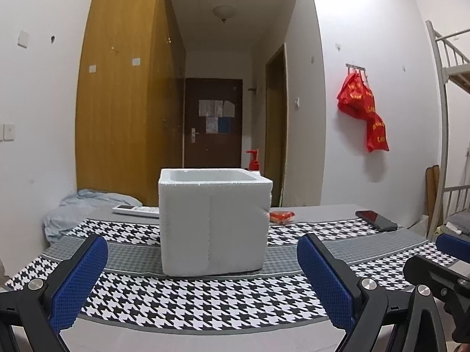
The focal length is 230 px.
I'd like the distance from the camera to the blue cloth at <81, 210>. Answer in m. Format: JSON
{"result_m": 1.306}
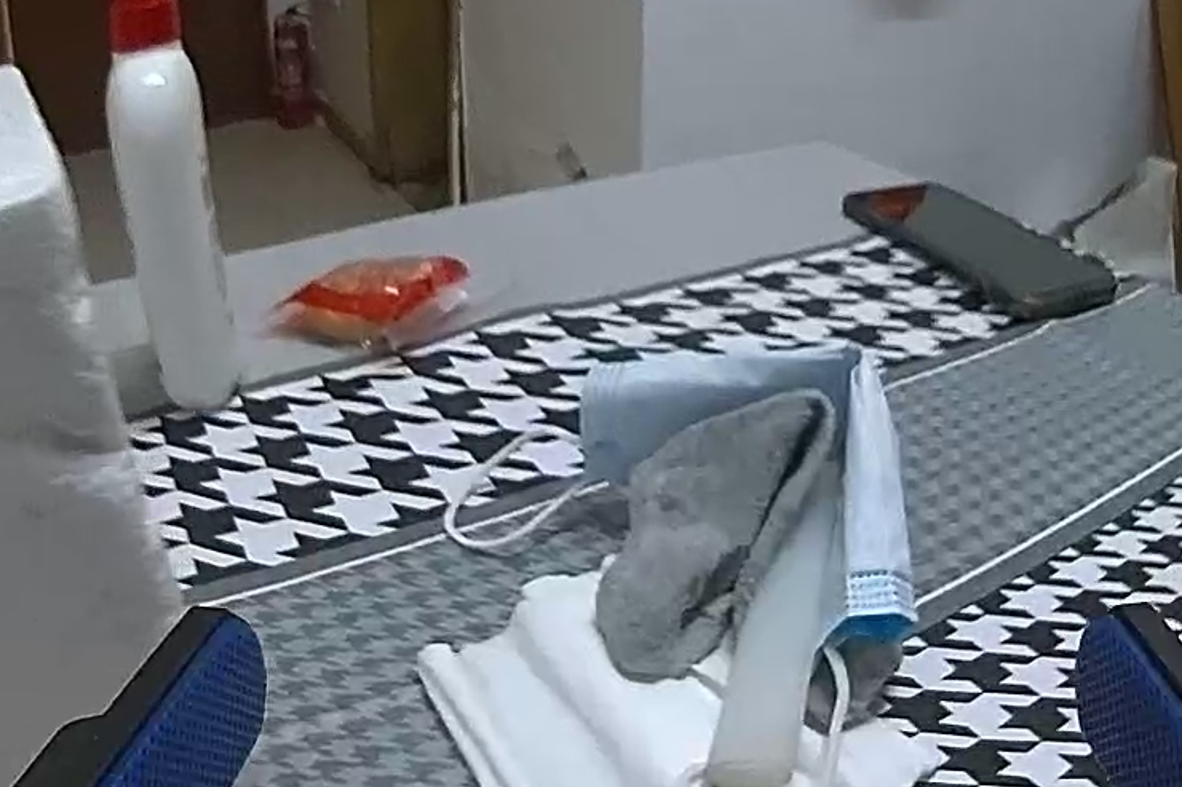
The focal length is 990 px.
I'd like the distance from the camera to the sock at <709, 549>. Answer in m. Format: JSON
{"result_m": 0.267}
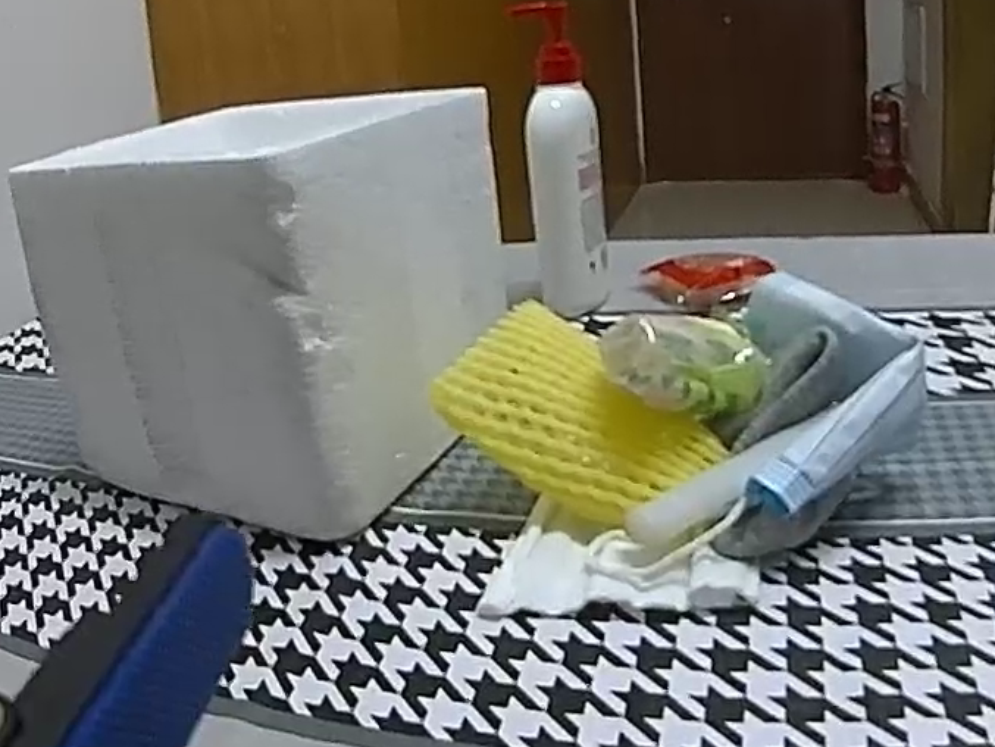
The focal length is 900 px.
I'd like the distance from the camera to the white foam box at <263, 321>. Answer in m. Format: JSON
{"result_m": 0.316}
